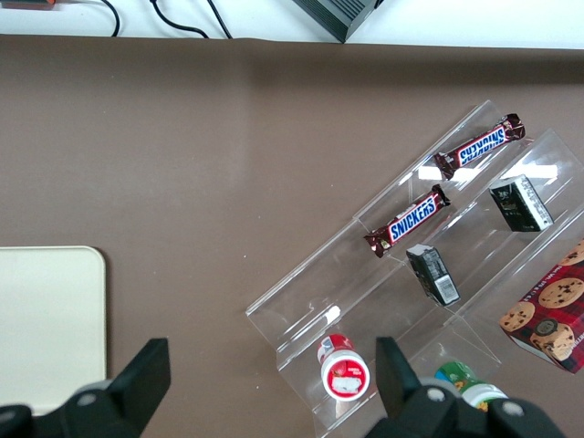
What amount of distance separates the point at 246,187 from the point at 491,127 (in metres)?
0.42

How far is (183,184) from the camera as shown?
599 millimetres

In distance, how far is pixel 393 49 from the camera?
2.055 ft

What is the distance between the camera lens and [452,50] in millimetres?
633

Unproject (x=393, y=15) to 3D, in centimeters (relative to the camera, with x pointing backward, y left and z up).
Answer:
(-61.6, -16.2, 34.0)

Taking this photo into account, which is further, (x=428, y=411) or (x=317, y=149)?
(x=317, y=149)

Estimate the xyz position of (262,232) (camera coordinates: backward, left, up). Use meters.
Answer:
(-0.602, 0.058, -0.026)

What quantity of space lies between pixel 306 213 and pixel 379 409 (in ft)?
1.04

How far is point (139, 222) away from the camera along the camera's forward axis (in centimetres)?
59.7

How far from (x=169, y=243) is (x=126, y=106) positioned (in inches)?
9.31

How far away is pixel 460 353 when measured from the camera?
54.4 cm

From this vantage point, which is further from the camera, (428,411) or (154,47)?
(154,47)

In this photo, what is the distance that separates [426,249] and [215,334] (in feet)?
1.19

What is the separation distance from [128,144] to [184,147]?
92 mm

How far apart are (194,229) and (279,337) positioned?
0.23 meters

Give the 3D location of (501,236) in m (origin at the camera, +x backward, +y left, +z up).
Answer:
(-0.595, -0.333, -0.034)

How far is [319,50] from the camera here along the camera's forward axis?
2.014 ft

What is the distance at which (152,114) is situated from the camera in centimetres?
60.2

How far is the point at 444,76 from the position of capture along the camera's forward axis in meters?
0.63

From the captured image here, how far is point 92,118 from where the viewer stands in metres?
0.60
